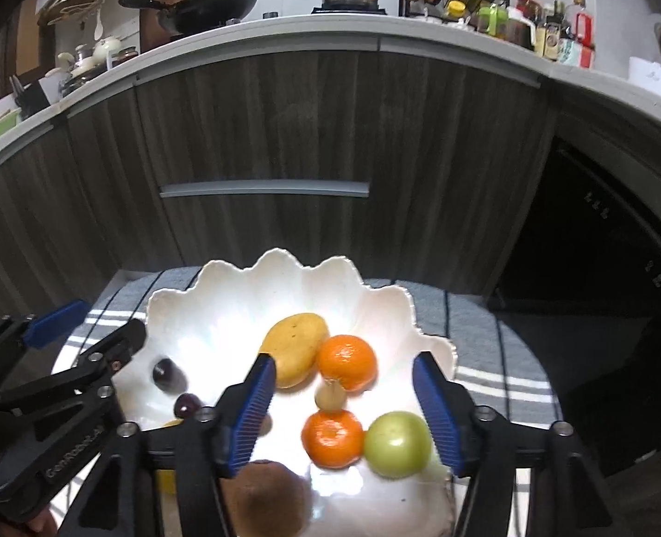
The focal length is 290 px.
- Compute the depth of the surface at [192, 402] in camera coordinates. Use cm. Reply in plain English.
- The camera is separated from the surface at [192, 402] by 19.6cm.
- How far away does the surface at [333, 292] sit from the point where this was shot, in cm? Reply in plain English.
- In this image, the depth of the surface at [333, 292] is roughly 25.8cm.
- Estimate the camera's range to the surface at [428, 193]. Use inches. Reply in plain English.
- The surface at [428, 193] has a depth from the camera of 24.9in.
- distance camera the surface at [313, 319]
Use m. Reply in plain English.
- The surface at [313, 319] appears at a camera distance of 0.246m.
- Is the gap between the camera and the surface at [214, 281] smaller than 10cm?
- Nope
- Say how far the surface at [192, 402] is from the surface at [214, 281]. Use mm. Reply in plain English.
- The Euclidean distance from the surface at [192, 402] to the surface at [214, 281] measures 113mm.
